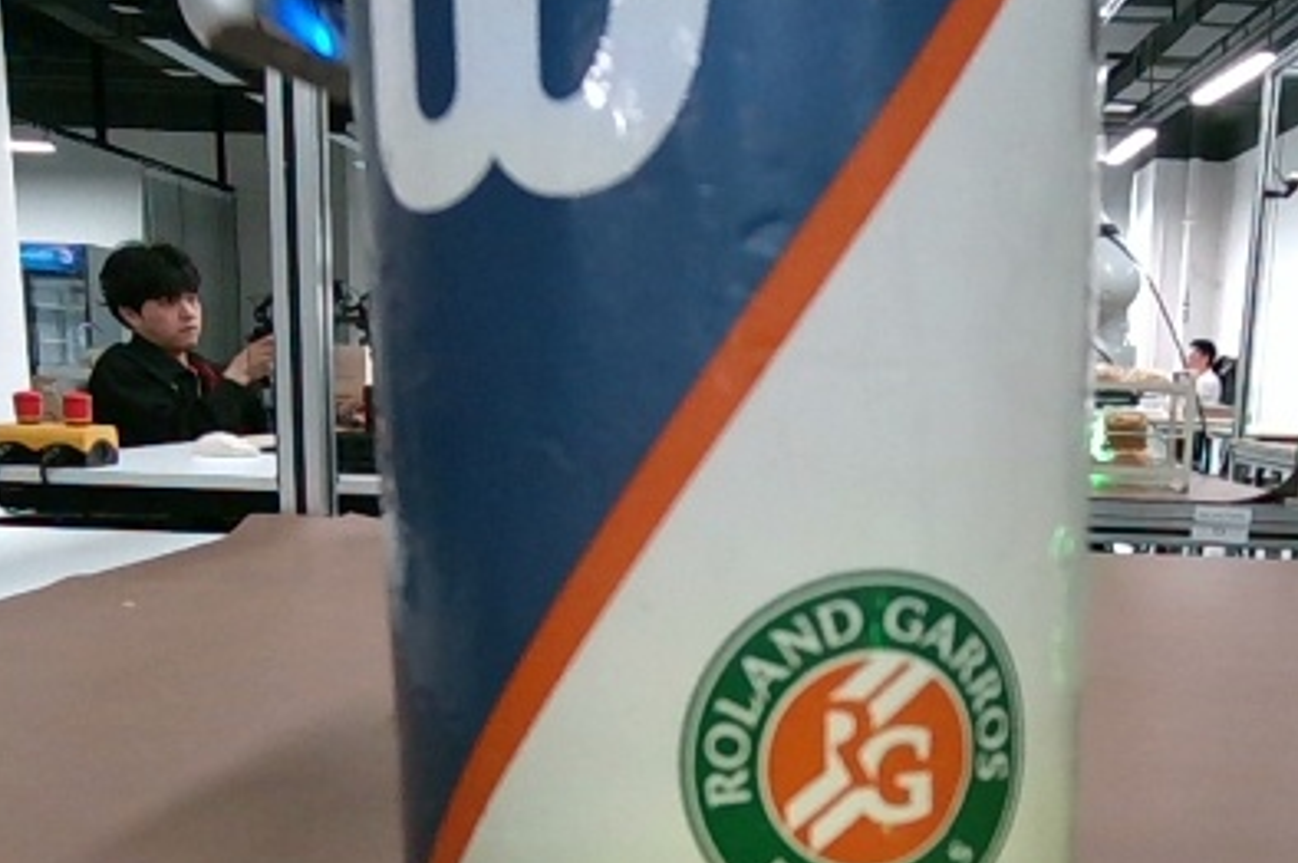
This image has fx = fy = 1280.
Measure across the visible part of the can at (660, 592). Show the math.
Physical size ≈ 5.5 cm
Endpoints: (393, 592), (1072, 592)
Size in the image = 1072 − 393 = 679 px
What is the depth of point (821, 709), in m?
0.094
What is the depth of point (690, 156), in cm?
8.7
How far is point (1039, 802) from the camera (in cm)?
10.5
